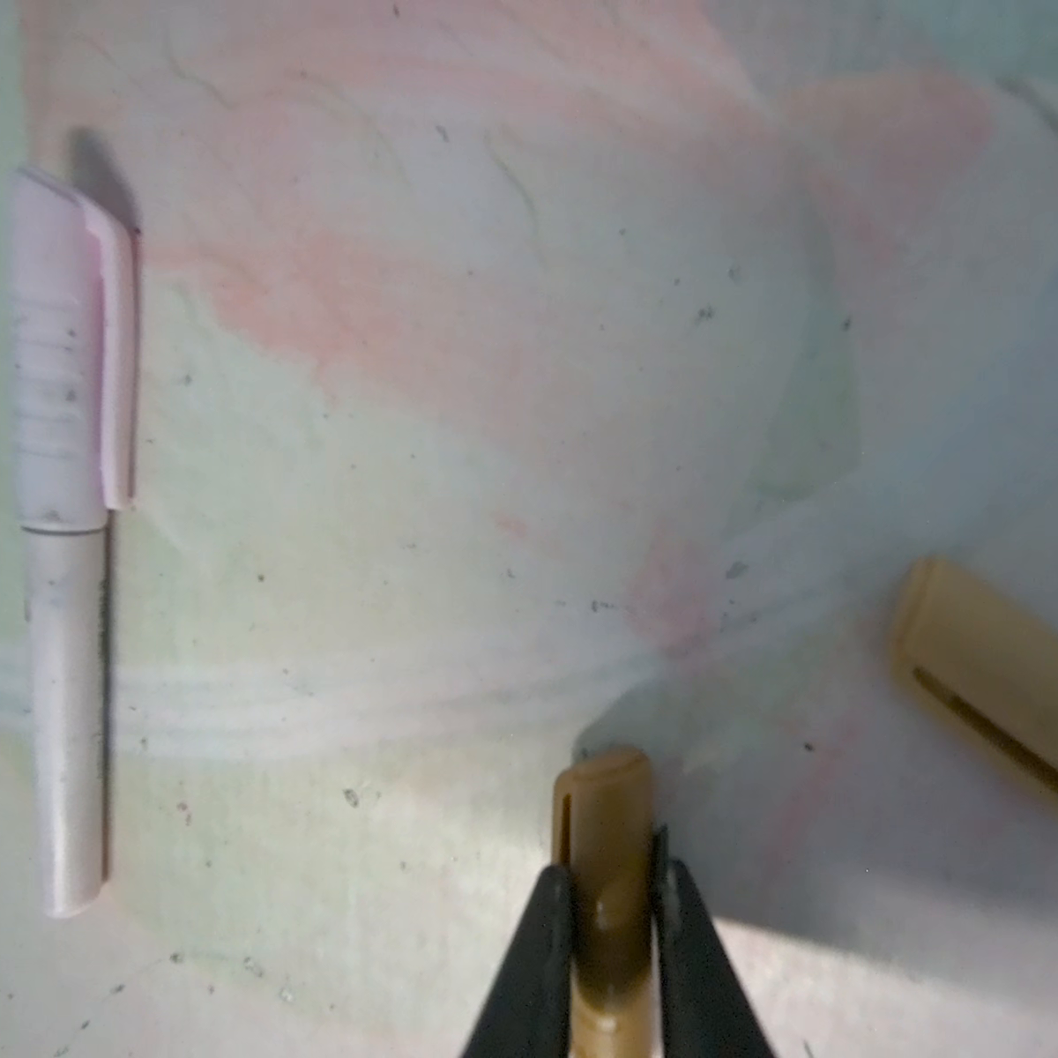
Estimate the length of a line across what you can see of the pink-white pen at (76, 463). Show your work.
Real size ~ 13.4 cm
Opposite edges: (71, 189), (85, 905)
Size in pixels = sqrt((85 - 71)**2 + (905 - 189)**2) = 716 px
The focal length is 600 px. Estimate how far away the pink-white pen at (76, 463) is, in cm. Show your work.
Depth = focal length * real size / size in pixels = 600 * 13.4 / 716 = 11.2 cm
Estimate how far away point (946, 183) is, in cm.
7.6
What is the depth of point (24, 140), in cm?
11.3
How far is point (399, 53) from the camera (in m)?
0.092
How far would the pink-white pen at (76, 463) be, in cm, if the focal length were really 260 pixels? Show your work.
Depth = focal length * real size / size in pixels = 260 * 13.4 / 716 = 4.9 cm
